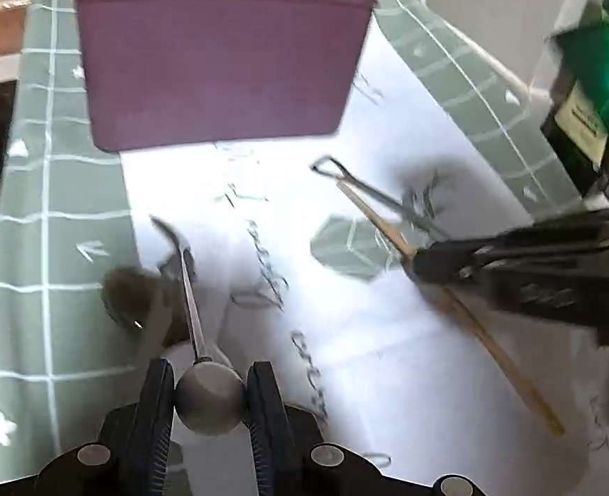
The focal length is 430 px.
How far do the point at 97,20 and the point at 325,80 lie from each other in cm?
15.1

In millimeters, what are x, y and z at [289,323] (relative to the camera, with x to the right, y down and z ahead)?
(-7, 36, 206)

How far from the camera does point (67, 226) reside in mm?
203

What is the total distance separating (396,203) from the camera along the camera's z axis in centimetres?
28.6

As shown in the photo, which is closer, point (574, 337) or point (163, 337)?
point (163, 337)

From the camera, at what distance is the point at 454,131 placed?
0.377 m

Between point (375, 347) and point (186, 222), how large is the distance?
0.121 m

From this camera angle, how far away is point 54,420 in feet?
0.464

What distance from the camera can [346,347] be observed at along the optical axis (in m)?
0.205

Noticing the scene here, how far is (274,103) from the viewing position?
0.901 feet

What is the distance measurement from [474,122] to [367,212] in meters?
0.200

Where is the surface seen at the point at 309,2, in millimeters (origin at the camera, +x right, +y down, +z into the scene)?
(10, -143, 226)

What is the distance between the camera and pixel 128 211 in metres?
0.226

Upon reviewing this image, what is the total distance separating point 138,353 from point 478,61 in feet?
1.383

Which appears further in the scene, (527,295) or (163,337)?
(163,337)

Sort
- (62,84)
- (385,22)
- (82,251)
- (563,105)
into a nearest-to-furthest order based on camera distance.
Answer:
(82,251)
(62,84)
(563,105)
(385,22)

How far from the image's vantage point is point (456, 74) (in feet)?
1.335

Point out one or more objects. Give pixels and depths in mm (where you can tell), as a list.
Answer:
- purple utensil bin [217,57]: 231 mm
- green-and-white cloth [59,205]: 210 mm
- metal utensil [192,296]
